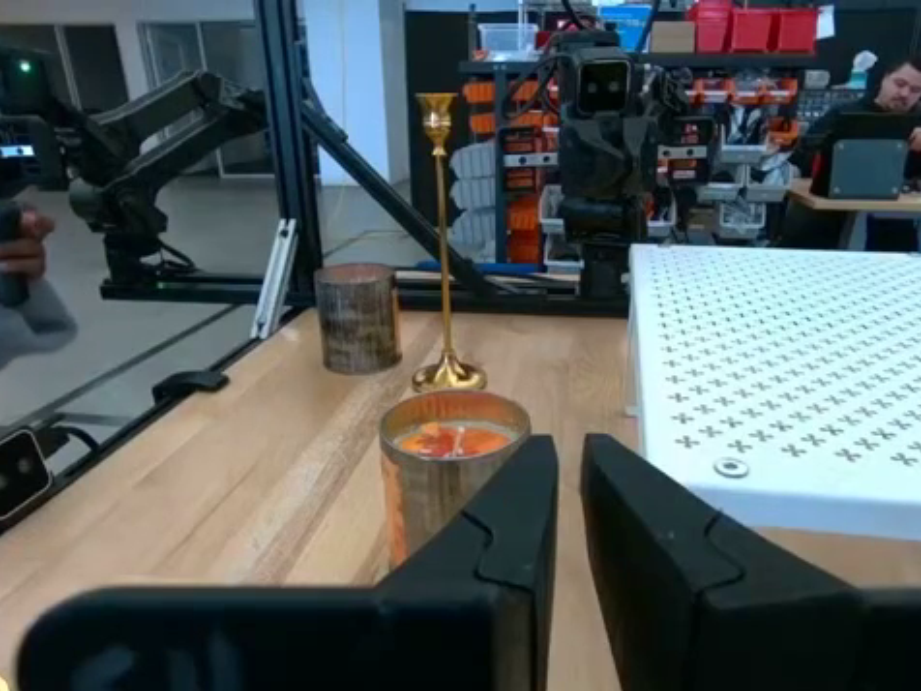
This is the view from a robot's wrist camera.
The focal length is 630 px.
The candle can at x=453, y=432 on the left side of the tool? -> Yes.
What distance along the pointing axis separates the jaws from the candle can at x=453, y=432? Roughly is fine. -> Approx. 7 inches.
